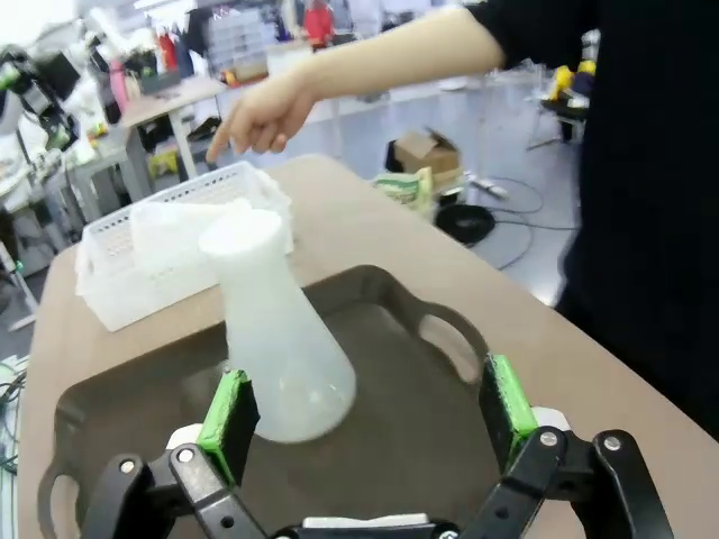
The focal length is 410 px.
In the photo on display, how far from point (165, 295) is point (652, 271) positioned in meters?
0.533

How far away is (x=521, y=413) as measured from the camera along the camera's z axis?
9.9 cm

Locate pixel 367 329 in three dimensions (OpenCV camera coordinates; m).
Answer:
(0.007, 0.050, 0.399)

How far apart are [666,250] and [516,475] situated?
0.328 metres

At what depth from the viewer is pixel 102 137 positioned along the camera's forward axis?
2.075m

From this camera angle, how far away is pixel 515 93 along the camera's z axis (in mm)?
4369

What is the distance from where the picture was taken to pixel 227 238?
0.230 metres

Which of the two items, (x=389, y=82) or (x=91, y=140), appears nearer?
(x=389, y=82)

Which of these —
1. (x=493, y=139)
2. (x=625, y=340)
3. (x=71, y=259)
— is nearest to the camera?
(x=625, y=340)

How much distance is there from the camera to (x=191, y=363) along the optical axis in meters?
0.382

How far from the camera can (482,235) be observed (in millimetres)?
1999

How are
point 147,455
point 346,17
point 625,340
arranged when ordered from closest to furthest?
1. point 147,455
2. point 625,340
3. point 346,17

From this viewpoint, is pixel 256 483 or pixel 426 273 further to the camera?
pixel 426 273

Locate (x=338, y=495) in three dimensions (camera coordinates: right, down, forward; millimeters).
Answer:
(-16, 158, 268)

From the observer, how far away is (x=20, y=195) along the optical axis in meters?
1.788

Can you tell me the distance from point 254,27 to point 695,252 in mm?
6300

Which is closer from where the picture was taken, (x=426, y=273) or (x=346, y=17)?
(x=426, y=273)

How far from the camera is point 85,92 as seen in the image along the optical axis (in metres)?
2.084

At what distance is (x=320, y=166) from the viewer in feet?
2.500

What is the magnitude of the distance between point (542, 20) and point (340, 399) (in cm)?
40.5

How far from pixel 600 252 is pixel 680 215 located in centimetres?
12.6

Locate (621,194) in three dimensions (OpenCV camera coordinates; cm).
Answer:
(24.9, -8.0, 32.8)

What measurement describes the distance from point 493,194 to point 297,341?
2340 mm
